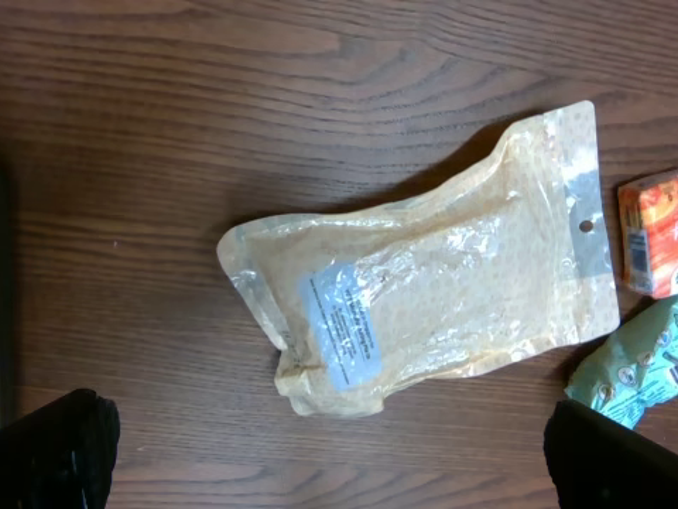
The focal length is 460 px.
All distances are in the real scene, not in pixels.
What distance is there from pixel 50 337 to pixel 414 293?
0.224 metres

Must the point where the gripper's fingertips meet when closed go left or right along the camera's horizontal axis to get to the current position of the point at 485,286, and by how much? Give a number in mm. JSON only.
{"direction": "right", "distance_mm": 91}

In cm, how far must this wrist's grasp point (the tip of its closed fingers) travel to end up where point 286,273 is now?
16.3

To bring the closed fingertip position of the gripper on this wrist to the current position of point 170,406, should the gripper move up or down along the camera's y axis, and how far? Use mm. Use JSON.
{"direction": "down", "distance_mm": 66}

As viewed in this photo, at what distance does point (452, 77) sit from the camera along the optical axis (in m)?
0.276

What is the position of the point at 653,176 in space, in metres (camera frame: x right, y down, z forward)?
(0.205, -0.051, 0.302)

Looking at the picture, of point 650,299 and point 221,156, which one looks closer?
point 221,156

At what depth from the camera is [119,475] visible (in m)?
0.305

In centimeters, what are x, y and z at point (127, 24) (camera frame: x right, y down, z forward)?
(-11.5, -12.4, 24.4)

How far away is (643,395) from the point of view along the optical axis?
320 mm

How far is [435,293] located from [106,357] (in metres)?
0.208

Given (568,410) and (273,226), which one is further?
(273,226)

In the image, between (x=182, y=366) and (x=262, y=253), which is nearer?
(x=262, y=253)

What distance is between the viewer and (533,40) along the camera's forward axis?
0.278 meters

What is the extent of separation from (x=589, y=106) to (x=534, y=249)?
0.085 meters

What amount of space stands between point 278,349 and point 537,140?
0.203m

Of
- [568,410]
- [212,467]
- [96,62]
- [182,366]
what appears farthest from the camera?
[212,467]

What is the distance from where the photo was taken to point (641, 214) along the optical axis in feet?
0.944

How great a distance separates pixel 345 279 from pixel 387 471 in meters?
0.169

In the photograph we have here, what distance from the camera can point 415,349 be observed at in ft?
0.923

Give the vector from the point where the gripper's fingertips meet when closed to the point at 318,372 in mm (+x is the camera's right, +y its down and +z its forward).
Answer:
(-9, 35, 172)

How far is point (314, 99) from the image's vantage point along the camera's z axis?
267 millimetres

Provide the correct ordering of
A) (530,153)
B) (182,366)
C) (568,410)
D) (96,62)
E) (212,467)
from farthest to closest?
(212,467), (182,366), (530,153), (96,62), (568,410)

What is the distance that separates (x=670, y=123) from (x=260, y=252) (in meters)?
0.278

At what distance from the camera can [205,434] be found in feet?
1.005

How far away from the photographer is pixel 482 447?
34.1 centimetres

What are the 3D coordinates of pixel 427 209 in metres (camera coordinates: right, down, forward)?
(0.049, -0.025, 0.259)
